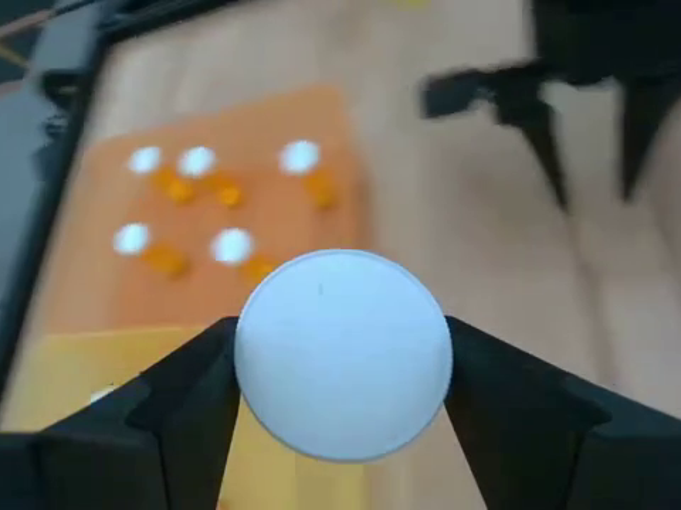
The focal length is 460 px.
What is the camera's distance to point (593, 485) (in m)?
0.060

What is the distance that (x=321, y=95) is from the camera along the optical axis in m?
0.342

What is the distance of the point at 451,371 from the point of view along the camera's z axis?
0.096 m

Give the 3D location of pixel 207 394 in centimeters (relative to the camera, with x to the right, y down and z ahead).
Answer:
(-2.3, 2.4, 7.6)

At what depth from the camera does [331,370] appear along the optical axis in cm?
9.2

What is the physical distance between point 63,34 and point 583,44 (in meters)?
2.925

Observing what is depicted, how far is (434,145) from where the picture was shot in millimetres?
370

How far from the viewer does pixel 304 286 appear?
9.9 centimetres

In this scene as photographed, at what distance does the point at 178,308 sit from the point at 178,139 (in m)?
0.145

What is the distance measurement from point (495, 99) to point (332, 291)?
20.4 centimetres

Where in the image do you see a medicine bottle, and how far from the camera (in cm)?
[341, 356], 9.3 cm

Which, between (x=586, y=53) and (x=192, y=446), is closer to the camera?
(x=192, y=446)

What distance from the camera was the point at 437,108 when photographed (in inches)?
10.16

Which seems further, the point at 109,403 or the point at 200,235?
the point at 200,235

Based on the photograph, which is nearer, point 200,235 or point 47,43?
point 200,235

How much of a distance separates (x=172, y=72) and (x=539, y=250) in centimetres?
43.4

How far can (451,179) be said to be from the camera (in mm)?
353

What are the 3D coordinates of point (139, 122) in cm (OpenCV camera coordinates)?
(-22.5, -14.9, 49.5)
